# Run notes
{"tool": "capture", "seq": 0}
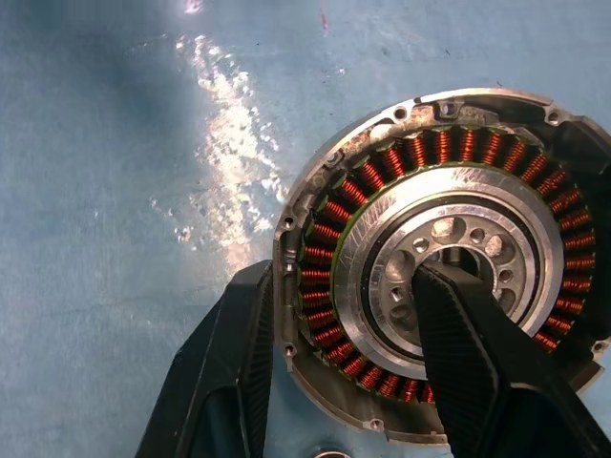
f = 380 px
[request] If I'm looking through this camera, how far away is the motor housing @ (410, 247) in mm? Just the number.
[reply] 100
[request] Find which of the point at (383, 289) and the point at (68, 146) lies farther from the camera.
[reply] point at (68, 146)
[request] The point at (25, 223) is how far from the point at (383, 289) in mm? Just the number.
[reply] 118
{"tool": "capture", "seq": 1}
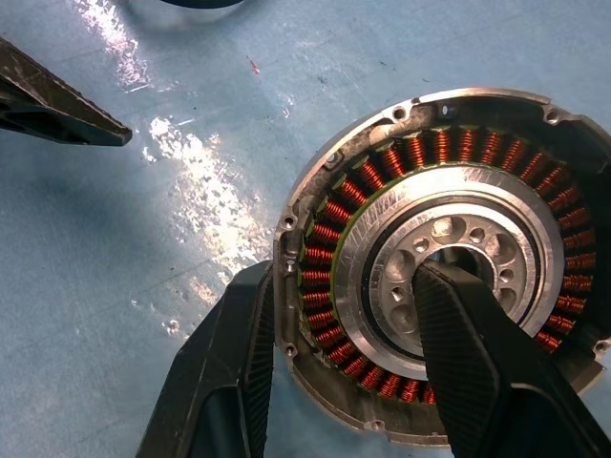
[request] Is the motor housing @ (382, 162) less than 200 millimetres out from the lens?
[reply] yep
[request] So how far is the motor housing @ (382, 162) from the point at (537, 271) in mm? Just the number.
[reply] 53
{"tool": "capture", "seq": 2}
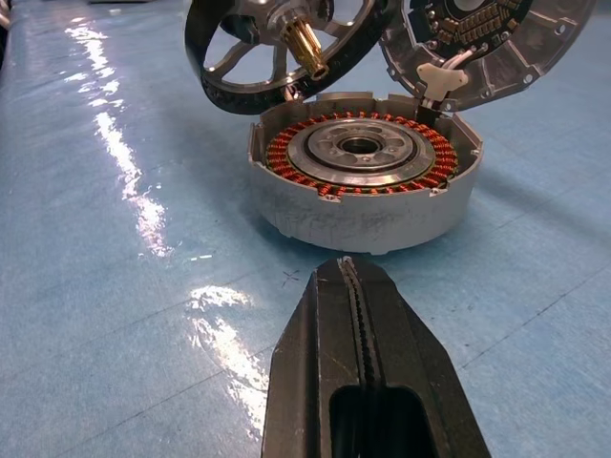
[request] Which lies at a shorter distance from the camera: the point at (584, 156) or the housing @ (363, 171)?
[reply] housing @ (363, 171)
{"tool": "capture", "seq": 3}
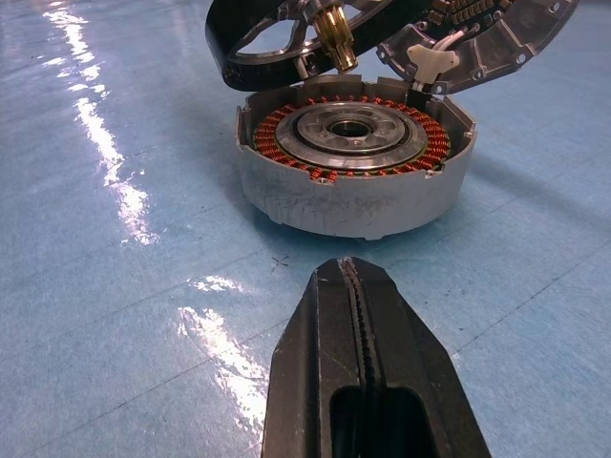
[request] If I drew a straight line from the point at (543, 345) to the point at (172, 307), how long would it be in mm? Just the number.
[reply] 120
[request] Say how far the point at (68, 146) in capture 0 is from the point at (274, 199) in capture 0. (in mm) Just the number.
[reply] 77
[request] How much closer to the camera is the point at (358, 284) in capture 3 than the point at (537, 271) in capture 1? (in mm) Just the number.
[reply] 21
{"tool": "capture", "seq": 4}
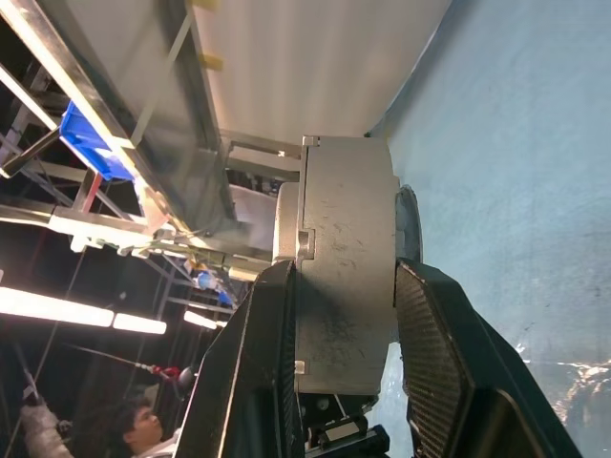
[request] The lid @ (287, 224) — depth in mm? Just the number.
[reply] 115
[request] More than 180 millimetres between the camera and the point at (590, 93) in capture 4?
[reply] yep
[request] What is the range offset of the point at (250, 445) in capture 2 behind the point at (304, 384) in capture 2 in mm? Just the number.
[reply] 41
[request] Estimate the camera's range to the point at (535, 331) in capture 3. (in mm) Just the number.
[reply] 118
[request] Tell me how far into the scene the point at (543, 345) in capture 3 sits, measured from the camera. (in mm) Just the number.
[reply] 114
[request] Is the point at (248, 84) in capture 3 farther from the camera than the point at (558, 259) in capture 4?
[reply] nope
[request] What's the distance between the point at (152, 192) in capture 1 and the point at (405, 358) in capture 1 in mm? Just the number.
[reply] 109
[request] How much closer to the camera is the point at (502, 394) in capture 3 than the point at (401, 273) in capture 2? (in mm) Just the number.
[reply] 43
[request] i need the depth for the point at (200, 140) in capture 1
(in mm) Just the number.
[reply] 157
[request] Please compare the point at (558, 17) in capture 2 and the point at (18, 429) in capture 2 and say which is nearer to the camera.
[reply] point at (18, 429) in capture 2
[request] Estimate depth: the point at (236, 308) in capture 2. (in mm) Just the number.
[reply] 137
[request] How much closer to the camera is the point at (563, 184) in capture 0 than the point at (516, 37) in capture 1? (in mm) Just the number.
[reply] 94
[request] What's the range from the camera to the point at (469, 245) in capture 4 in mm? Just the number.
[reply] 391
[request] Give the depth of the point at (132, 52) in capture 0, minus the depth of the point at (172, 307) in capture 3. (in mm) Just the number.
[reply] 22
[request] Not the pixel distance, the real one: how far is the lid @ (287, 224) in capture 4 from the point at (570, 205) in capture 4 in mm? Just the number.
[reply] 240
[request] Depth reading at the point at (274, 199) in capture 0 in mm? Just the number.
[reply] 140
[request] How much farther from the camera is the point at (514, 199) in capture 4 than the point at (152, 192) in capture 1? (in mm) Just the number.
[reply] 181
